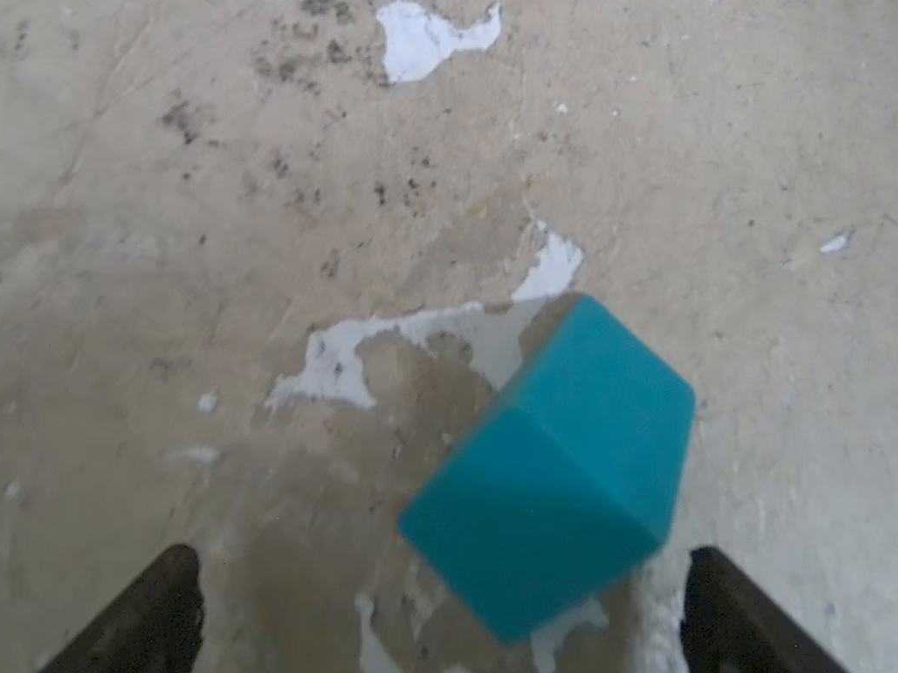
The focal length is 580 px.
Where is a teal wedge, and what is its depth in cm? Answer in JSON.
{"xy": [547, 470], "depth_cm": 9.0}
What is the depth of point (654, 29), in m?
0.140
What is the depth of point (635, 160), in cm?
13.1
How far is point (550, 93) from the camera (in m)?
0.135
